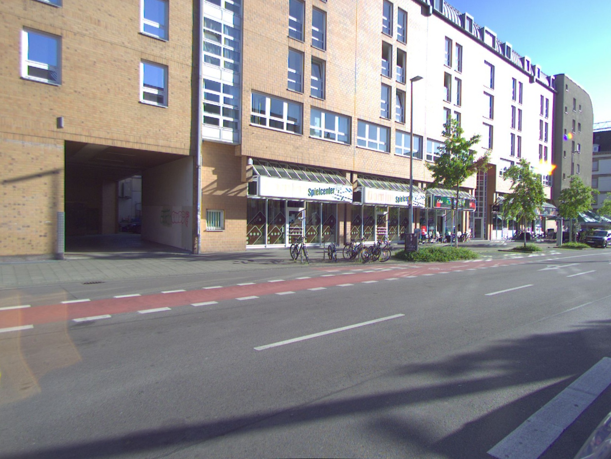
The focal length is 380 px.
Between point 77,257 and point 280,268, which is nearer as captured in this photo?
point 280,268

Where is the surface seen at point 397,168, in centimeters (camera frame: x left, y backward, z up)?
(-655, -2655, 410)

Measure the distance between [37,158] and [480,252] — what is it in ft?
73.5

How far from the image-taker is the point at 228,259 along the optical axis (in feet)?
51.6

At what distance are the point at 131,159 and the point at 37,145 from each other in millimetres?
6058

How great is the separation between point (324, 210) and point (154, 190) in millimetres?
10056

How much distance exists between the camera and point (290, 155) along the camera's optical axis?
68.0ft

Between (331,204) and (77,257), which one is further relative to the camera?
(331,204)

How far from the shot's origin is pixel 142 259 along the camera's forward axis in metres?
14.9

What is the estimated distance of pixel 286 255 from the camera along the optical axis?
17.9 meters

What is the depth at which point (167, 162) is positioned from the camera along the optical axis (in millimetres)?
20229

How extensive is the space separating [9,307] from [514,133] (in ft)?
141

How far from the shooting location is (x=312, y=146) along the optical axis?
2170cm

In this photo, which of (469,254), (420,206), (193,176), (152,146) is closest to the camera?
(152,146)

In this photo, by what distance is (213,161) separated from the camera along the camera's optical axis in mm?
18675

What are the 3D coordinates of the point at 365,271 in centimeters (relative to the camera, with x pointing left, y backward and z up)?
(-208, -1307, -138)

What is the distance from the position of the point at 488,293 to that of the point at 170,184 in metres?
16.4

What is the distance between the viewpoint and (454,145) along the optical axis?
20.2 meters

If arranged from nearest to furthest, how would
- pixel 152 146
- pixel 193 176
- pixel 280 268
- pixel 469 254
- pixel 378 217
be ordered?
pixel 280 268
pixel 152 146
pixel 193 176
pixel 469 254
pixel 378 217

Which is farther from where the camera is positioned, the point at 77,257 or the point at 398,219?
the point at 398,219

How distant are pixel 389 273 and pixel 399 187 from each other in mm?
16876

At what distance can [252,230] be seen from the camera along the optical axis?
67.4 ft

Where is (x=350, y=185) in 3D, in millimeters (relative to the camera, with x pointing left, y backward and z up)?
(-2753, -22979, 2585)
